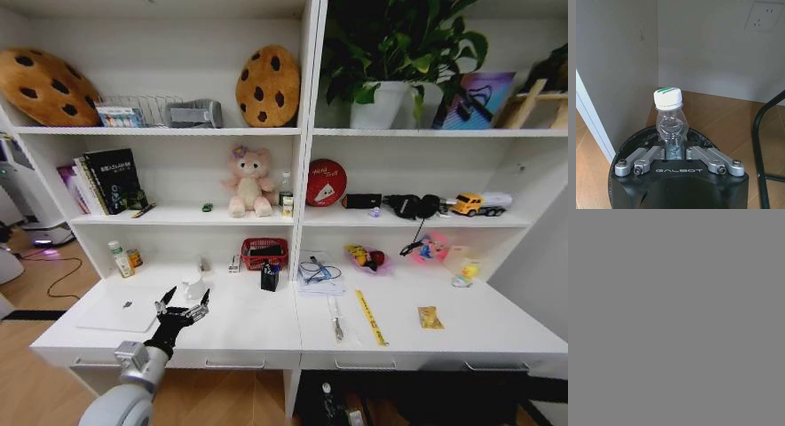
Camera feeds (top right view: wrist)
distance camera to the spot at (719, 47) (inches): 27
camera depth of the spot at (589, 166) (inches): 23
estimated depth of the spot at (780, 188) (inches): 24
measured depth of the spot at (758, 105) (inches): 34
the spot at (695, 95) distance to camera (inches): 34
the spot at (589, 166) ↔ the spot at (758, 105) distance (inches): 31
the spot at (590, 180) z distance from camera (inches): 22
